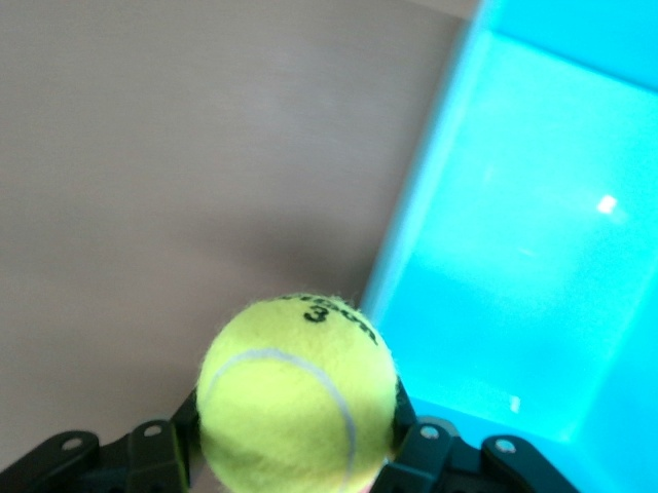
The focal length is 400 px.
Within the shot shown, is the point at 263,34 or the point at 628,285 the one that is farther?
the point at 628,285

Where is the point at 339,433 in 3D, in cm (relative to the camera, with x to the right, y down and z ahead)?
(0.2, 5.3, 11.4)

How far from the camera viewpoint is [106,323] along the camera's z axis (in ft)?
1.086

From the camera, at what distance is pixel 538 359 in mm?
338

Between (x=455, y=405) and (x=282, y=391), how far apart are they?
11.00 inches

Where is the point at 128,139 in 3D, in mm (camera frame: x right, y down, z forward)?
(-157, -84, 305)

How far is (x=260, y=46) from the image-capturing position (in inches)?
11.57

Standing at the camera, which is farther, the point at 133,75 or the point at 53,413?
the point at 53,413

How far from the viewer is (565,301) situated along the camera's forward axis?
32.9 cm

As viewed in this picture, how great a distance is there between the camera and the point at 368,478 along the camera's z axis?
0.395ft

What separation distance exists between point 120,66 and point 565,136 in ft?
1.125

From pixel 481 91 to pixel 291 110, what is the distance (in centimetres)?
14.5

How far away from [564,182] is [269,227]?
23.6 cm

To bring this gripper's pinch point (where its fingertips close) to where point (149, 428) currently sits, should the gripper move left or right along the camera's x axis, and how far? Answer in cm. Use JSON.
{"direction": "left", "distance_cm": 4.2}

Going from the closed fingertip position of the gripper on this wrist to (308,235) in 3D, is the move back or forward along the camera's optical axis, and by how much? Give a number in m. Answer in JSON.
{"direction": "forward", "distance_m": 0.154}

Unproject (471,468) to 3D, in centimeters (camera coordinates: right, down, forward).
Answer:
(3.7, 5.8, 10.4)

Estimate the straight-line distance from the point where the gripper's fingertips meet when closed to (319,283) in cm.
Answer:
16.4

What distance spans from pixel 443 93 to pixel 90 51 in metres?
0.266

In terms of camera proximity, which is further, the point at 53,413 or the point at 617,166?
the point at 53,413

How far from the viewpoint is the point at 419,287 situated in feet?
1.068

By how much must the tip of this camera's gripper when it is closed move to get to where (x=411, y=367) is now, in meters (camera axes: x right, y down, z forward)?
(0.079, 0.042, 0.175)

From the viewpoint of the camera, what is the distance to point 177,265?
12.70 inches

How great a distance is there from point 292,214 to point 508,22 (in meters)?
0.208

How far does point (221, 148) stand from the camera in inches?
12.07

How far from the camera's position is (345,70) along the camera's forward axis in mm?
297
